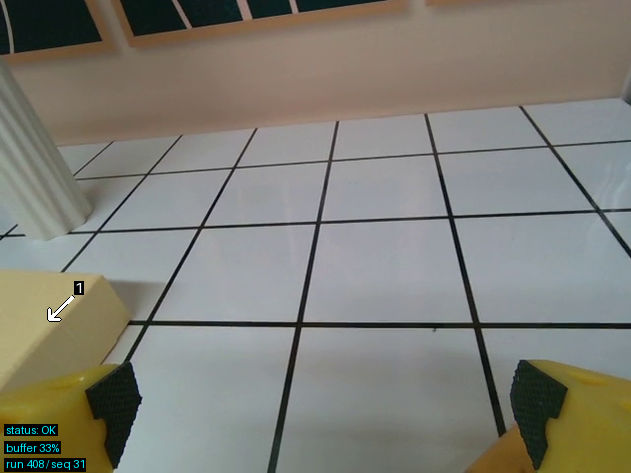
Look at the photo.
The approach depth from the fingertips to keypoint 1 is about 95 millimeters.
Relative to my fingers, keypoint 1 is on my left.
